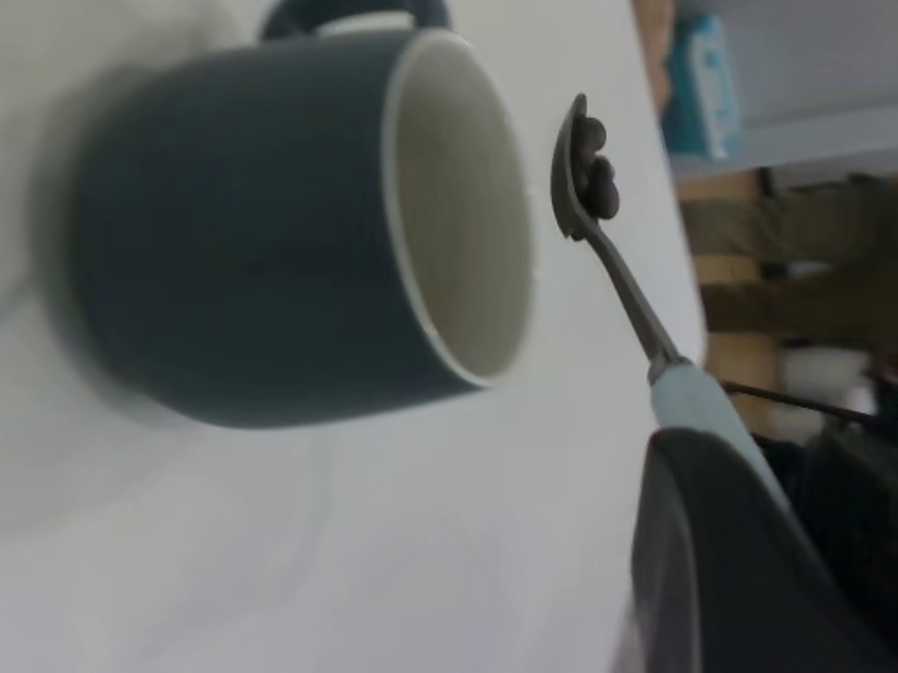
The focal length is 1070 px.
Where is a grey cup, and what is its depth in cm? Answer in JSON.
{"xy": [248, 234], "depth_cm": 22.6}
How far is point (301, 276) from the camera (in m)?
0.223
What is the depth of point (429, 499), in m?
0.404
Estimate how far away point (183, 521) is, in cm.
28.6
